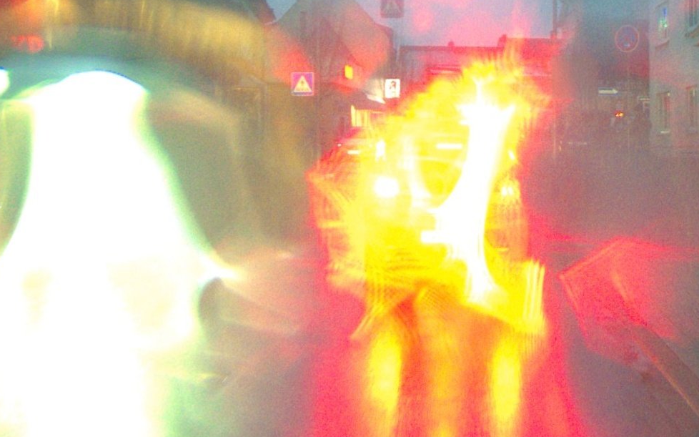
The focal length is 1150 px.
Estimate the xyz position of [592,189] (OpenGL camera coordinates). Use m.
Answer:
(6.83, 0.78, -32.21)

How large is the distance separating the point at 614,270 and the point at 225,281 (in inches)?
162

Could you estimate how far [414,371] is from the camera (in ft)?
36.5

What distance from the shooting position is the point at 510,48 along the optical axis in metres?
32.3

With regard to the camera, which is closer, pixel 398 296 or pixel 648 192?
pixel 398 296

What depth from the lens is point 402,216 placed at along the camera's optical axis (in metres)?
11.2

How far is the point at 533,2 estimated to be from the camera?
105ft

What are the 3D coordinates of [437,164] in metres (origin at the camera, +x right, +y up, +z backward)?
(0.85, 0.49, -11.09)

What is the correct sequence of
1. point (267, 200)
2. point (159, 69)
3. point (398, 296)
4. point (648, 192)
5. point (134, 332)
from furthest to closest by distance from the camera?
point (159, 69) > point (267, 200) > point (648, 192) > point (398, 296) > point (134, 332)

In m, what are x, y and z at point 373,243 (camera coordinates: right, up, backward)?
(0.23, -0.23, -11.28)

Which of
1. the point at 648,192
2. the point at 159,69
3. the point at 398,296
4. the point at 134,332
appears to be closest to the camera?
the point at 134,332

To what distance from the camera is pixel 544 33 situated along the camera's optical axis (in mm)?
32081

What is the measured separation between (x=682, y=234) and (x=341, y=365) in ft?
30.4

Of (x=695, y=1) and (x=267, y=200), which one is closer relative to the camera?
(x=695, y=1)

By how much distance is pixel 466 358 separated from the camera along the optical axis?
11.1 meters

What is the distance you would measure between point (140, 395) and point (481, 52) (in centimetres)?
2661

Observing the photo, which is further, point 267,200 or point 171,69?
point 171,69

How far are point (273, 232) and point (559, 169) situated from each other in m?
11.3

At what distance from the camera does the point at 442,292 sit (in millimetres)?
11064

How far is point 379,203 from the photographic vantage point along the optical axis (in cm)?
1132

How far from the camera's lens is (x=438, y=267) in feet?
36.3

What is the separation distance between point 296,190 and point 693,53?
14254mm

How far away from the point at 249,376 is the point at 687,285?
17.1 ft
